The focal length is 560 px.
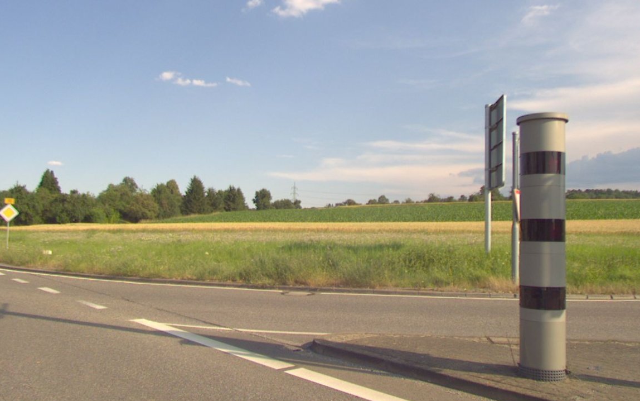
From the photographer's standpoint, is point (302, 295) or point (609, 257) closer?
point (302, 295)

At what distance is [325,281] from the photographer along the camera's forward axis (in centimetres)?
1330

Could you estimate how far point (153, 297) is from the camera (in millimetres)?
11721

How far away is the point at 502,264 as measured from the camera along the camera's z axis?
50.9 ft

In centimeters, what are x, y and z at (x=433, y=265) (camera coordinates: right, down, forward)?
(307, 171, 1512)

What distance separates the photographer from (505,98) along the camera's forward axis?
618 inches

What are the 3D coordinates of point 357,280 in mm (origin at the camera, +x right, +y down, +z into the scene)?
(864, 1800, 12896)

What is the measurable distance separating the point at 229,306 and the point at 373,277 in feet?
12.9

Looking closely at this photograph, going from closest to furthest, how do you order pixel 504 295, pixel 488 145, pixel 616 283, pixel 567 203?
pixel 567 203
pixel 504 295
pixel 616 283
pixel 488 145

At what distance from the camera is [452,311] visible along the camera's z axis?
32.1 feet

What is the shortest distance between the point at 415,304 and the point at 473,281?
3529 millimetres

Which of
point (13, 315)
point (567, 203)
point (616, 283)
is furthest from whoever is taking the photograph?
point (616, 283)

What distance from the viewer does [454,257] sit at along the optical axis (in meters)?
15.8

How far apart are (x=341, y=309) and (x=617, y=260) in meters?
8.23

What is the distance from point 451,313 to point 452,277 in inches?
181

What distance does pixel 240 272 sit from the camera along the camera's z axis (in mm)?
14228

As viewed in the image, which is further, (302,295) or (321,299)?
(302,295)

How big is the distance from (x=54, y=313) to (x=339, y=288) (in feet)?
20.0

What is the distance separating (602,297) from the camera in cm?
1195

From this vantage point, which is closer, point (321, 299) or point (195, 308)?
point (195, 308)

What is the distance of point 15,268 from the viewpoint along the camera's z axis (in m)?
18.6

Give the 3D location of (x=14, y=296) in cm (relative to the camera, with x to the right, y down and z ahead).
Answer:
(-657, 200, 1170)

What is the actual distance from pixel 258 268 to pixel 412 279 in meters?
3.86
